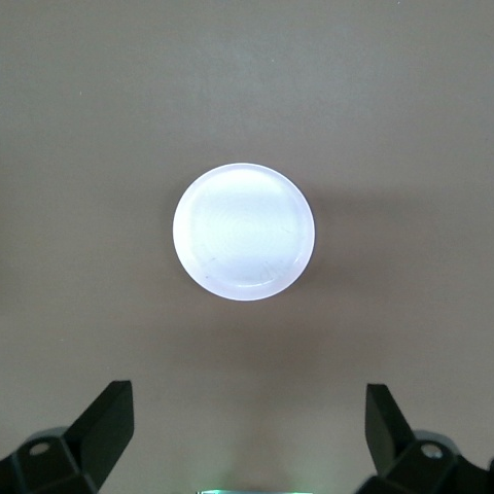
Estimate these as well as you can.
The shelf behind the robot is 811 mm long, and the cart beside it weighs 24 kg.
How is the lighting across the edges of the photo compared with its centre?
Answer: Dimmer than the bright centre
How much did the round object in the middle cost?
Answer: Can't tell from the photo
For this frame, decide whether the end effector is aligned with the spot @ [244, 232] to within 3 centimetres.
Answer: no
Project the fingertip-to-spot @ [244, 232] vector onto the approach axis: how long is it? Tell me briefly.
Answer: Approx. 37.6 centimetres.
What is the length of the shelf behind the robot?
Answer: The shelf behind the robot is 811 mm long.
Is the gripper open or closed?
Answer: The gripper is open, with a wide gap between its two fingers.
